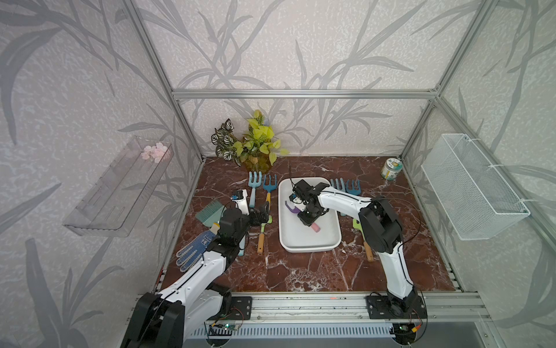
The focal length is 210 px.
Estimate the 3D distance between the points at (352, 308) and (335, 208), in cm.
39.2
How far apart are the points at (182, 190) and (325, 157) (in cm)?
78.6
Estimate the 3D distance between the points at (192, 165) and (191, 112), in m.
0.31
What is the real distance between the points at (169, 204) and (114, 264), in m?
0.34
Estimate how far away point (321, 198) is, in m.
0.70
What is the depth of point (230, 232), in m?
0.63
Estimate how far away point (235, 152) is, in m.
0.95
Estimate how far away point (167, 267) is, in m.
0.85
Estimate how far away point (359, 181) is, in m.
1.10
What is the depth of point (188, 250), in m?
0.88
